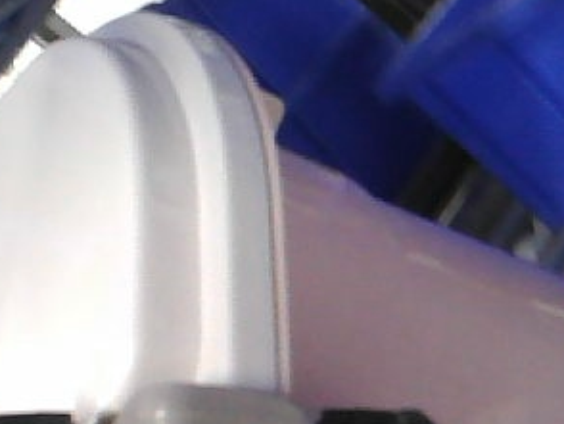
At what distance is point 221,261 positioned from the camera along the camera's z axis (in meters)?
0.13

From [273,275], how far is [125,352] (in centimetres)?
2.3

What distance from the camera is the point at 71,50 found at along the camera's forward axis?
174mm

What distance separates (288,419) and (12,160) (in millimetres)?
97

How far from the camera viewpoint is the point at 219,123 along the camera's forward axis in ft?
0.47

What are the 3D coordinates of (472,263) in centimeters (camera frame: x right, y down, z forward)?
(3.8, 1.1, 20.0)

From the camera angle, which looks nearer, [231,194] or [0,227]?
[231,194]

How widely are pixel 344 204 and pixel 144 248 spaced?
6.1 cm

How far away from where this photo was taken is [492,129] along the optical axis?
658 millimetres

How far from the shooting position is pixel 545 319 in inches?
7.97

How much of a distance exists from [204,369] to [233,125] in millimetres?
40

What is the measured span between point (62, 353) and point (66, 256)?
17mm

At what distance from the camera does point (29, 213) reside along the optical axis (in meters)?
0.17

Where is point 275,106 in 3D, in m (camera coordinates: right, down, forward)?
(-0.001, -0.017, 0.154)

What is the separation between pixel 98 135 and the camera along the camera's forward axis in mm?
150

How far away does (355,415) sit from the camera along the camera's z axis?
108 millimetres

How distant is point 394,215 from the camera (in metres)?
0.19

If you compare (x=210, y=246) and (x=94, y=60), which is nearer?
(x=210, y=246)

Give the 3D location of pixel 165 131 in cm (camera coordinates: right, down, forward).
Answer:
(-1.7, -1.2, 14.2)
